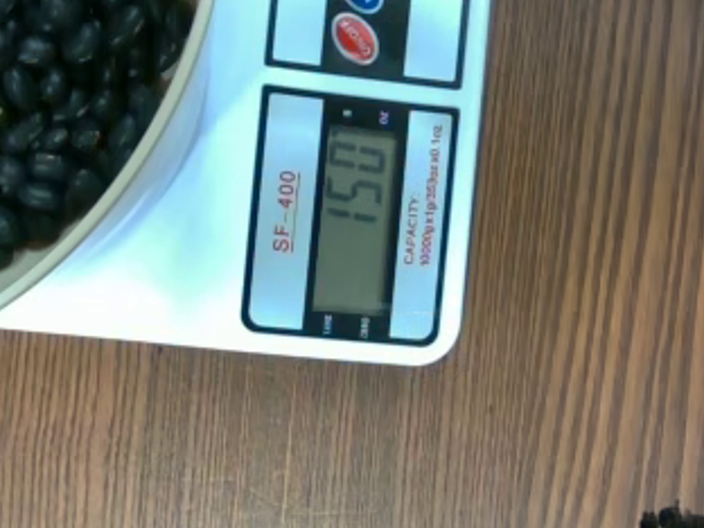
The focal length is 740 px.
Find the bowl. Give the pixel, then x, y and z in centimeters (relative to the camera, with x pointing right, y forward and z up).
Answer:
(64, 249), at (-4.7, 11.9, 0.2)

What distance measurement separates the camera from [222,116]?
7.87 inches

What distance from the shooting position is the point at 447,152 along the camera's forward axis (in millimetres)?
207

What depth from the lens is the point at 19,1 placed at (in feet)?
0.53

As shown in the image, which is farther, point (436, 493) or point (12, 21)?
point (436, 493)

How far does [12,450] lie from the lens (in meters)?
0.22

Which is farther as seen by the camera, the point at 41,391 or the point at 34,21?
the point at 41,391

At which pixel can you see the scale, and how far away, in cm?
[371, 195], 20.5 cm

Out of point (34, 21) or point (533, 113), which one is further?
point (533, 113)

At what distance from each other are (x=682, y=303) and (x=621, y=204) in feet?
0.12

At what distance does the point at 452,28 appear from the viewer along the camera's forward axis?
20.7 centimetres

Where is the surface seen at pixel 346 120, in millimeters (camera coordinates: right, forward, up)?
(-2, 204, 39)

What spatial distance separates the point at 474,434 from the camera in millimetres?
221

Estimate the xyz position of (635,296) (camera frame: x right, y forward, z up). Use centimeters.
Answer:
(8.5, 22.2, -1.0)

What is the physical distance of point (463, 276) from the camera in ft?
0.68

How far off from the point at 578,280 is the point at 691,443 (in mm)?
60

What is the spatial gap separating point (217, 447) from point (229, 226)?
0.07 m

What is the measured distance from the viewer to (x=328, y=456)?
0.22 meters
